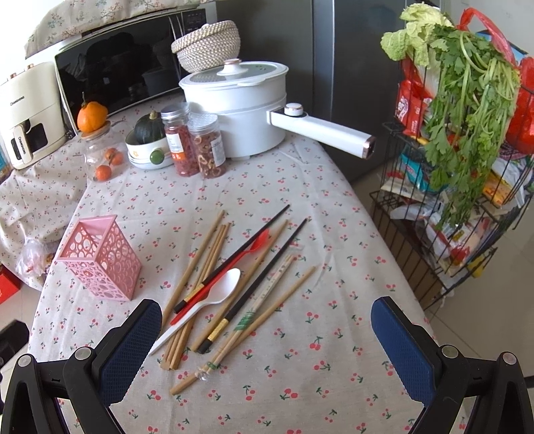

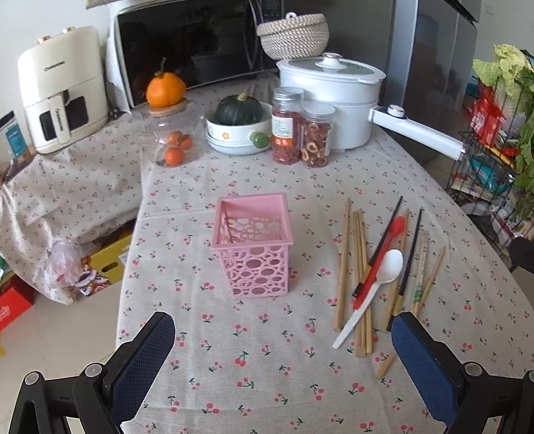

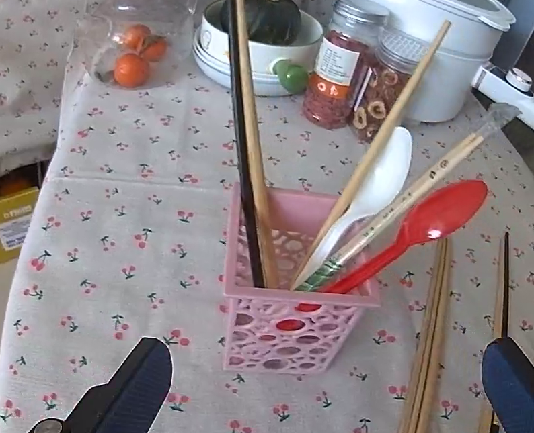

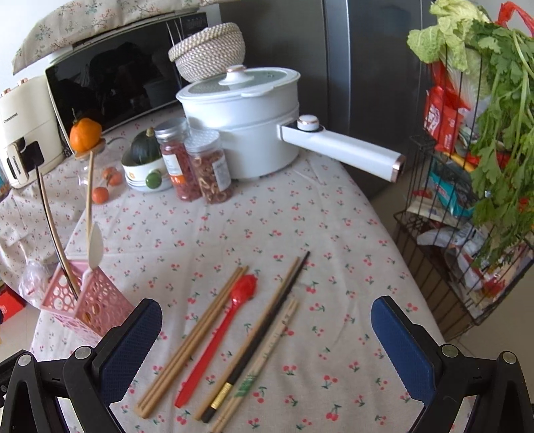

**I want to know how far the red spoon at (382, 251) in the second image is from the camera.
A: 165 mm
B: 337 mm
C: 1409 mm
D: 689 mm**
B

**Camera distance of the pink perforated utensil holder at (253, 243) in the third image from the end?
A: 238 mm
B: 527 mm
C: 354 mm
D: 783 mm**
A

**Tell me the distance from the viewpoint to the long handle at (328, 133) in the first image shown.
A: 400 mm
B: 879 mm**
A

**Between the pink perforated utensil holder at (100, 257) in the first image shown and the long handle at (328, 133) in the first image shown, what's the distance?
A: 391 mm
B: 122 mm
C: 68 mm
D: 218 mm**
A

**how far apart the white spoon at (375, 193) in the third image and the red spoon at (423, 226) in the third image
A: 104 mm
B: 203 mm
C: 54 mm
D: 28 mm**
C

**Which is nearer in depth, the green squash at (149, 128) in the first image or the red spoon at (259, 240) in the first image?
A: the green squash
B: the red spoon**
B

